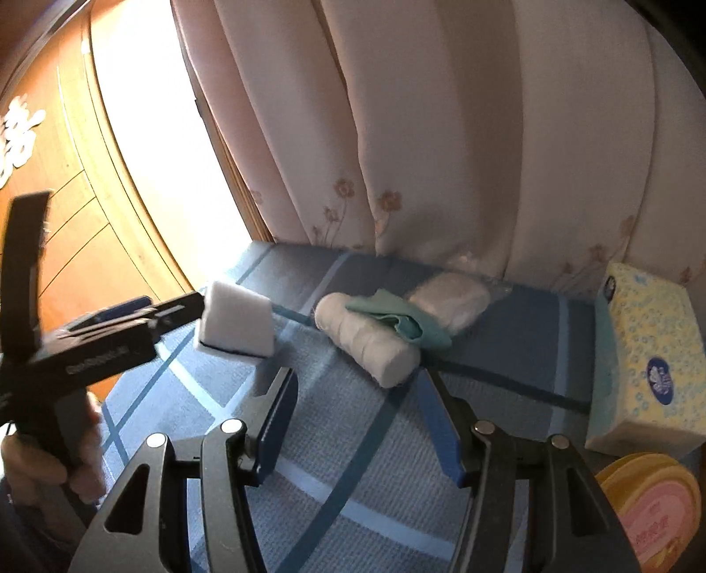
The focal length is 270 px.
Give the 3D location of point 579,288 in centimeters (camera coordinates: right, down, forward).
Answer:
(17.4, -1.0, 15.7)

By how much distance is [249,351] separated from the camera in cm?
17.8

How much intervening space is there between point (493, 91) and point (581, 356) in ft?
0.568

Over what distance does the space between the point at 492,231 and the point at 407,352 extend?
11.3 centimetres

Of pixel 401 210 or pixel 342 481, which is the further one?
pixel 401 210

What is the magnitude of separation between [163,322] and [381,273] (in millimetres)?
172

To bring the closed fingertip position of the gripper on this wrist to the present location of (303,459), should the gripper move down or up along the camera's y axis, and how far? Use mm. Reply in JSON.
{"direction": "down", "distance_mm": 54}

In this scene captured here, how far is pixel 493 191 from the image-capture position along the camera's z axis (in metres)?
0.158

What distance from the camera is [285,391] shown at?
3.77 inches

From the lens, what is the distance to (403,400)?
5.94 inches

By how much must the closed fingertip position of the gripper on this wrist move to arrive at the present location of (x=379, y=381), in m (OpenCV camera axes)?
(0.014, 0.010, 0.023)

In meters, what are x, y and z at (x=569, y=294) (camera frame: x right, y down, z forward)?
(0.170, -0.005, 0.165)

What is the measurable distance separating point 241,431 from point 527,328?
0.178 m

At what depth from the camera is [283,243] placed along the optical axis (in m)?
0.314

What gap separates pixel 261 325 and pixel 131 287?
0.907m

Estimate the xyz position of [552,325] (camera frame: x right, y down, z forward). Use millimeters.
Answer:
(139, 17, 154)

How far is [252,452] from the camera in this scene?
66mm

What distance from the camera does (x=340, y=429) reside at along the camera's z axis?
146 millimetres

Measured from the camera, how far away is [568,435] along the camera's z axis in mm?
101

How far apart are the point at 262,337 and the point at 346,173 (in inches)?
5.66

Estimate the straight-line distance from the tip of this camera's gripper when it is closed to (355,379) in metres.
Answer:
0.042

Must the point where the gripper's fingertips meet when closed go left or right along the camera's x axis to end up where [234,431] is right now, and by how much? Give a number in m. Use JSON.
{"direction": "left", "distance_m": 0.037}

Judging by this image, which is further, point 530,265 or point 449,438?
point 530,265

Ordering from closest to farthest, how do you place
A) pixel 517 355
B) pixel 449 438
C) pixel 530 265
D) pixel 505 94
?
pixel 449 438
pixel 505 94
pixel 517 355
pixel 530 265

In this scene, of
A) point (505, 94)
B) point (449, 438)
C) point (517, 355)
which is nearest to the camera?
point (449, 438)

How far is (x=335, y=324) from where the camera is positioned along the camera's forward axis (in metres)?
0.176

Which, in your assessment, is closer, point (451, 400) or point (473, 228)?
point (451, 400)
